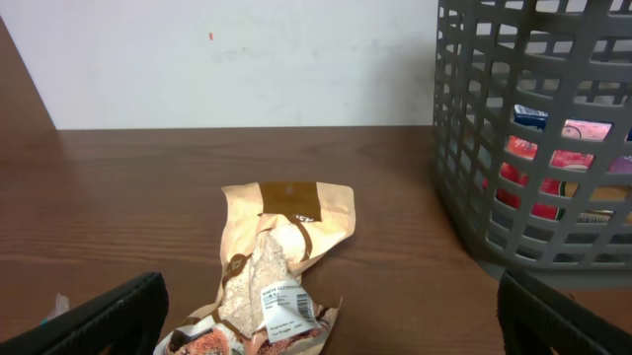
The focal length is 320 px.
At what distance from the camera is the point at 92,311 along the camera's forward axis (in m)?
0.068

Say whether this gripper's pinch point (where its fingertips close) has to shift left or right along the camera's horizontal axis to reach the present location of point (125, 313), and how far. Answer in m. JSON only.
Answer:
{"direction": "left", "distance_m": 0.044}

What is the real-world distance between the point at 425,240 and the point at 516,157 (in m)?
0.151

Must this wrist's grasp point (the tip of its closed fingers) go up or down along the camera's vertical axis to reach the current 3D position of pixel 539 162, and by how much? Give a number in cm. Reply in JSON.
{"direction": "up", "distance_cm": 4.5}

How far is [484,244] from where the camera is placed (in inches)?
11.45

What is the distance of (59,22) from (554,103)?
0.720m

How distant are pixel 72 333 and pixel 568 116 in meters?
0.244

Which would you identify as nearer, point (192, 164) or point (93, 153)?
point (192, 164)

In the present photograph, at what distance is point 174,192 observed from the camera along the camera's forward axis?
0.443 m

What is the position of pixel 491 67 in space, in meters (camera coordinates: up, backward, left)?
(0.082, -0.234, -0.128)

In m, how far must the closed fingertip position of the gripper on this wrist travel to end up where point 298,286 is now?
0.170

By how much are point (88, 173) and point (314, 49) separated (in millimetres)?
415

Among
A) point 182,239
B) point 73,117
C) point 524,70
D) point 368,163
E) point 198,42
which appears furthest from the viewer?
point 73,117

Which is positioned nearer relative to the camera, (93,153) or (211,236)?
(211,236)

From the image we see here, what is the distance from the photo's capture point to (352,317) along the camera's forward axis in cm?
27.3

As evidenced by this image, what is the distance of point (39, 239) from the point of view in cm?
36.7

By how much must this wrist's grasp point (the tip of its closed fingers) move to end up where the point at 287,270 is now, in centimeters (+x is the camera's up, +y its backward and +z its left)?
(-4.4, -17.5, 2.5)

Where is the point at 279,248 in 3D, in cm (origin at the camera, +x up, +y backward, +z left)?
(-6.4, -29.4, 3.5)

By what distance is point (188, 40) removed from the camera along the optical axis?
55.3 centimetres

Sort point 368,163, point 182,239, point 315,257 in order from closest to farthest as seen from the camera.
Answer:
point 315,257
point 182,239
point 368,163

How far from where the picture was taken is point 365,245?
1.138ft

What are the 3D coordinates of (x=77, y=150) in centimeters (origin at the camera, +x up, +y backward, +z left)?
(5.0, -56.4, 42.7)

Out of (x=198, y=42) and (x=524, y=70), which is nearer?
(x=524, y=70)

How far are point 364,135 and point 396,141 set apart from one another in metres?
0.058

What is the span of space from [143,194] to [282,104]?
290 mm

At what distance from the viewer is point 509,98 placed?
0.714 ft

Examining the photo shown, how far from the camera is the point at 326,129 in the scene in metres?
0.610
